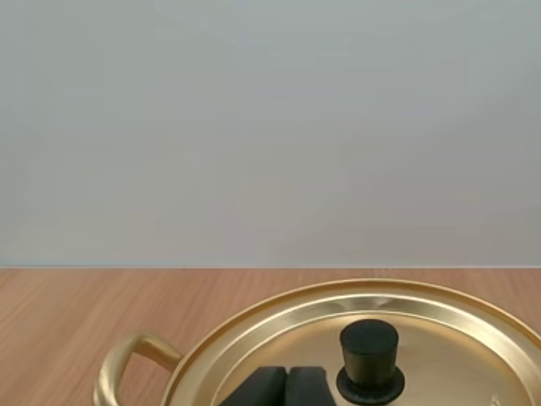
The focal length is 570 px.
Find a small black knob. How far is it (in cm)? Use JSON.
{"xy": [372, 380], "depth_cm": 21.6}
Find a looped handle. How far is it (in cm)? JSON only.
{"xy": [145, 344], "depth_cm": 24.1}
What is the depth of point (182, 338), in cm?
37.7
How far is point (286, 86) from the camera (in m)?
0.378
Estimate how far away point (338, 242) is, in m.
0.441
